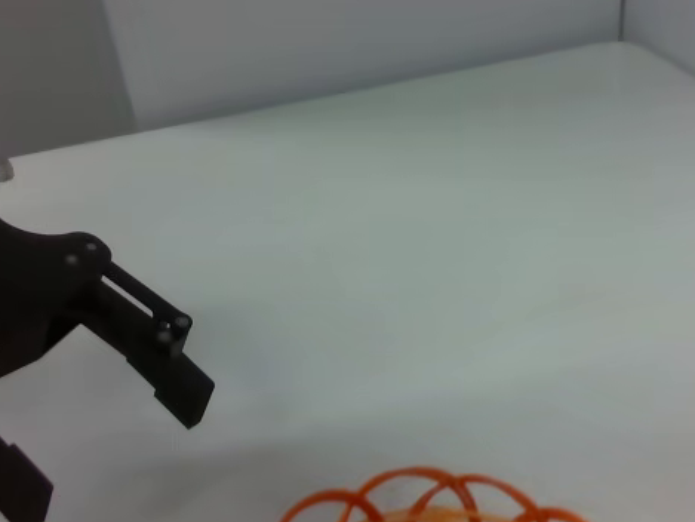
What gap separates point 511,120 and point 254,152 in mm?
179

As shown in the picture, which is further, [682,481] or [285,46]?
[285,46]

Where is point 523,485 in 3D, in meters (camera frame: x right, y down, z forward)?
(0.067, 0.086, 0.341)

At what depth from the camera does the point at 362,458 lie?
0.362m

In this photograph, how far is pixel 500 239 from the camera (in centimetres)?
48.9

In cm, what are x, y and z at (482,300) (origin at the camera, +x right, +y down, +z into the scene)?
(6.7, 2.0, 44.4)

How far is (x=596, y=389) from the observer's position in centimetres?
38.1

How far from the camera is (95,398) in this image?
1.356 feet

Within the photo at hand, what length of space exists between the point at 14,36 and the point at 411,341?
67.7 cm

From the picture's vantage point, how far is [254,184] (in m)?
0.577

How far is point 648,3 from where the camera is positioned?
0.679 meters

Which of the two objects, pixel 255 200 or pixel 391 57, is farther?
pixel 391 57

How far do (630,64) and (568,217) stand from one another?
23.3cm

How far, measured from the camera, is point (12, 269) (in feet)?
0.870

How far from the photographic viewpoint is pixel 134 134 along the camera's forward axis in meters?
0.668

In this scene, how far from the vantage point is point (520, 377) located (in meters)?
0.393

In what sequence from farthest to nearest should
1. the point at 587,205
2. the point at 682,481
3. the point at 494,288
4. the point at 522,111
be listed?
the point at 522,111 → the point at 587,205 → the point at 494,288 → the point at 682,481

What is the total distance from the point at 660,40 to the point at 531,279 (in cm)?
31.6

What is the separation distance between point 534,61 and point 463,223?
0.250 meters

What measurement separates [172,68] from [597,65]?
31.9 cm

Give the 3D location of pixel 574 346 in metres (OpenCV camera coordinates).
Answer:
(0.103, 0.039, 0.407)

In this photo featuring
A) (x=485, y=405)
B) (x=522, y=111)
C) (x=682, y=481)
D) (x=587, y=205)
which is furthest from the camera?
(x=522, y=111)

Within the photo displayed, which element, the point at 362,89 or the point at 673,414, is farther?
the point at 362,89
